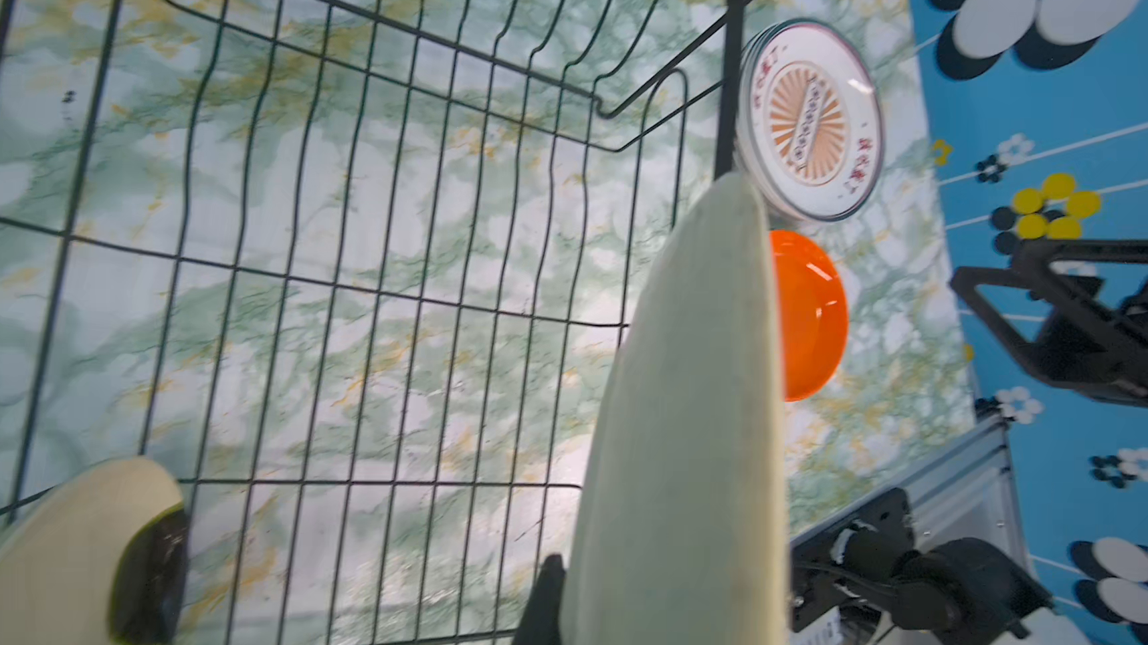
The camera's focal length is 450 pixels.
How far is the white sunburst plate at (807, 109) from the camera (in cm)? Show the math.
True size ≈ 18.0 cm
Opposite edges: (805, 219), (816, 22)
Size in the image = √((816 − 805)² + (219 − 22)²) = 197 px
Distance = focal length × true size / size in the image = 450 × 18.0 / 197 = 41.1 cm
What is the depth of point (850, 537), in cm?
46.8
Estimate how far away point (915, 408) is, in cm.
53.6
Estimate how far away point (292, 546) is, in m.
0.29
